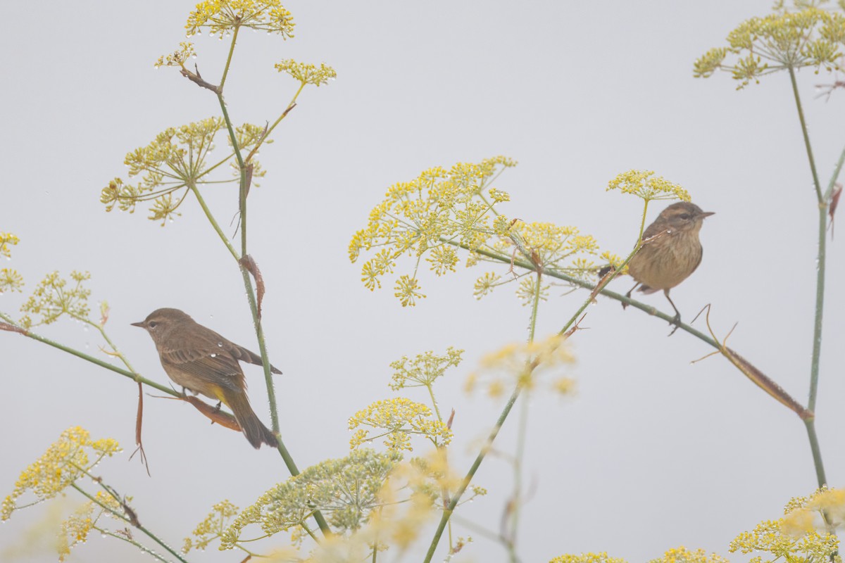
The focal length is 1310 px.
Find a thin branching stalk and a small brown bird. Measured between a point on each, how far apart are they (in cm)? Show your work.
Thin branching stalk: pixel (250, 284), depth ≈ 83.7 cm
Small brown bird: pixel (206, 367), depth ≈ 105.6 cm
Difference in the image plane ≈ 9.2 cm
Depth difference = 105.6 − 83.7 = 21.9 cm
Distance = √(difference in the image plane² + depth difference²) = √(9.2² + 21.9²) = 23.8 cm
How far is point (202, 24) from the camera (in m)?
0.825
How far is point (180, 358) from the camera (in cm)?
108.8
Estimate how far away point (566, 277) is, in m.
0.902
